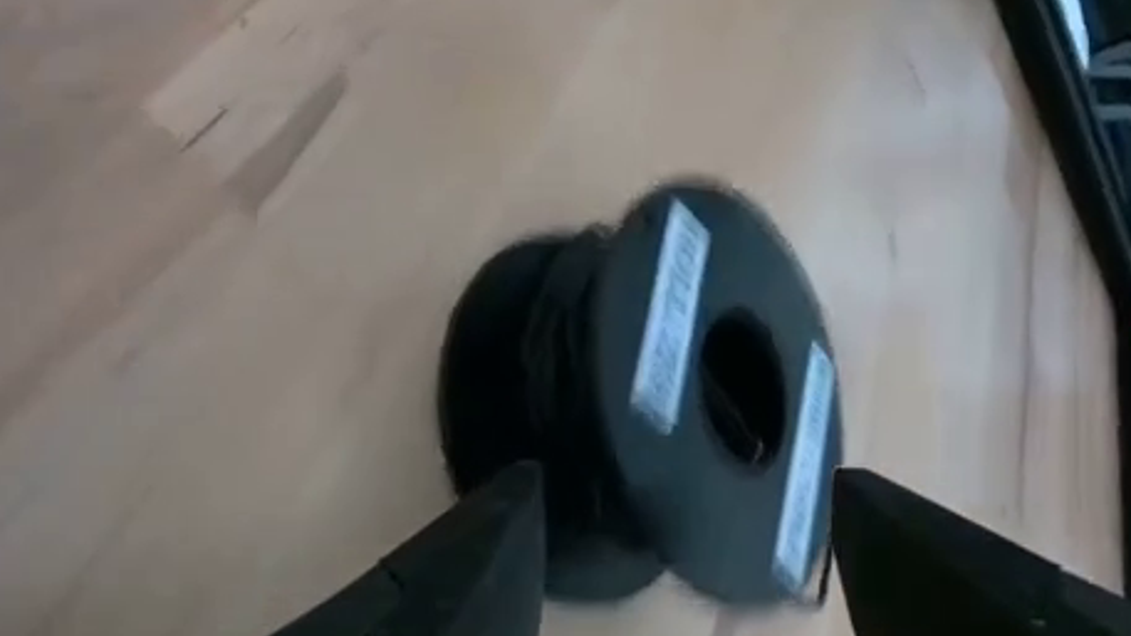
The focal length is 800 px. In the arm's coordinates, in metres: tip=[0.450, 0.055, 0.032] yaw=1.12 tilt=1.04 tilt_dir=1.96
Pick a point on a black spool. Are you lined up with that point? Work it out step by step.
Black spool: pixel (676, 394)
Going straight down, the gripper lands at: (688, 497)
Gap right in the image ≈ -0.003 m
Gap up in the image ≈ 0.014 m
Image right, in the arm's axes = (cos(yaw), sin(yaw)) = (cos(1.12), sin(1.12)) = (0.436, 0.900)
Image up, in the arm's axes = (-sin(yaw), cos(yaw)) = (-0.900, 0.436)
Move = gap right * image right + gap up * image up = -0.003 * (0.436, 0.900) + 0.014 * (-0.900, 0.436) = (-0.014, 0.003) m
New position = tip + move = (0.450, 0.055) + (-0.014, 0.003) = (0.436, 0.058) m
Length of the move = sqrt((-0.014)^2 + 0.003^2) = 0.014 m
Lined up (within 0.02 m)? 0.014 < 0.02, so yes
